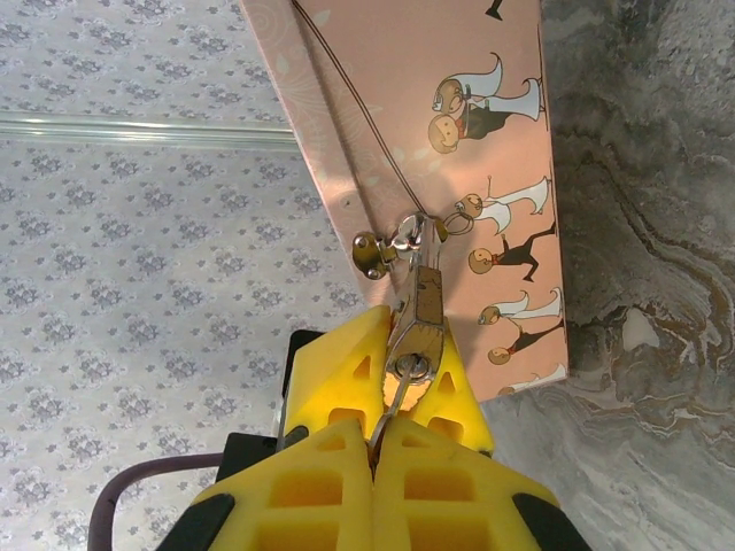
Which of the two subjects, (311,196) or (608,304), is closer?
(608,304)

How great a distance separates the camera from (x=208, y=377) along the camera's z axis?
0.713 m

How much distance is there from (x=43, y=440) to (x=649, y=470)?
2.597ft

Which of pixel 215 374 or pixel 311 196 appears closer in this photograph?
pixel 215 374

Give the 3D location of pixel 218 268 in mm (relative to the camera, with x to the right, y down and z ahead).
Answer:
(-255, -14, 761)

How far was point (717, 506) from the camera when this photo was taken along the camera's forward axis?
15.0 cm

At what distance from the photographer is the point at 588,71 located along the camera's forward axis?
225 millimetres

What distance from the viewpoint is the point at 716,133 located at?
0.498ft

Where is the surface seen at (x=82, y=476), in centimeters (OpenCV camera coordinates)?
(-42.5, 29.8, 65.7)

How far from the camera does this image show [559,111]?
0.252 metres

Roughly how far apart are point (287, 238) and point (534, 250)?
25.50 inches

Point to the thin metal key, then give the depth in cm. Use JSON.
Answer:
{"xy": [427, 308], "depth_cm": 10.9}

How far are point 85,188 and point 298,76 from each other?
2.595 feet

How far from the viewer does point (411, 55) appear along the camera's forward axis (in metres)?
0.143

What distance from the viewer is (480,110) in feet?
0.499

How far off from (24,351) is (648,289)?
839 millimetres

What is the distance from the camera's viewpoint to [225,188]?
79.8cm

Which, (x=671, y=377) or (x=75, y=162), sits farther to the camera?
(x=75, y=162)
